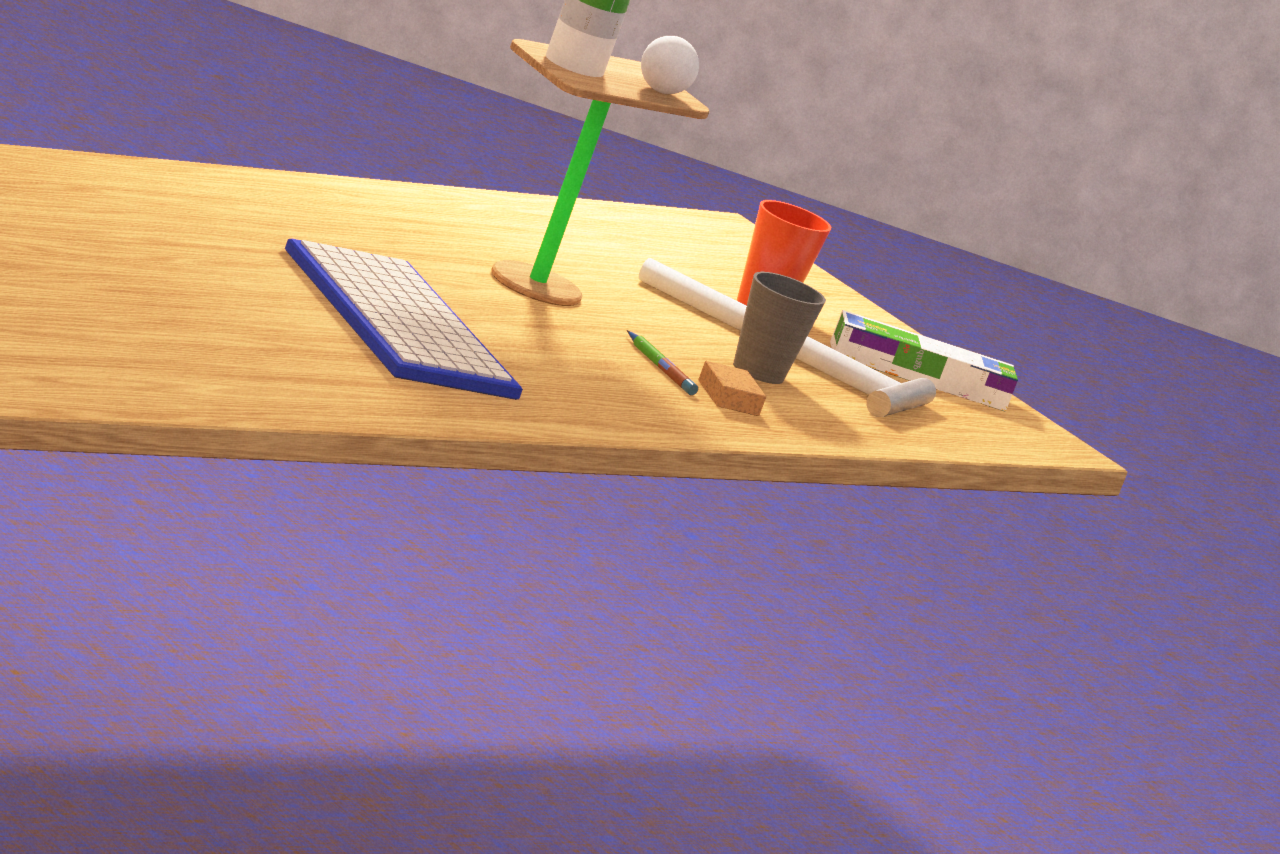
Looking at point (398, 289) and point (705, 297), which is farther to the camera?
point (705, 297)

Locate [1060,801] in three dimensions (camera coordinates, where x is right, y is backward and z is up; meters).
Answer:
(0.499, -5.944, -0.444)

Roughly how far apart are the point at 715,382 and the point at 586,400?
0.18 metres

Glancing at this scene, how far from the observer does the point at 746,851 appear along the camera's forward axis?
5459 mm

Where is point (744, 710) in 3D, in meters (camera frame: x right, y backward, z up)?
(0.122, -5.865, -0.332)

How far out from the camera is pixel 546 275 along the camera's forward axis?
4.95 m

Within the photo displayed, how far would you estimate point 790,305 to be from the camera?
4.88 metres

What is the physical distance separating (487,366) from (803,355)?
1.677 ft

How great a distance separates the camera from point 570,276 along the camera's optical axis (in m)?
5.03

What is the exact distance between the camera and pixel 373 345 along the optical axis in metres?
4.58

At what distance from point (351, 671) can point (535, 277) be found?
30.32 inches

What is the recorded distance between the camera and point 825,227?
16.878 feet

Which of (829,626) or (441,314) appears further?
(829,626)

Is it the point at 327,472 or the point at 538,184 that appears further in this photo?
the point at 538,184

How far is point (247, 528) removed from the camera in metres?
5.86

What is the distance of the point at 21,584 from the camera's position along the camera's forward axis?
17.914ft

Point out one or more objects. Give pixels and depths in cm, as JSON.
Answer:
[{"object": "marker", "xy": [664, 363], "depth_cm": 483.0}, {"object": "hammer", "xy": [811, 352], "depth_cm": 501.2}]

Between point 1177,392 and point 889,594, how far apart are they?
152.4 centimetres
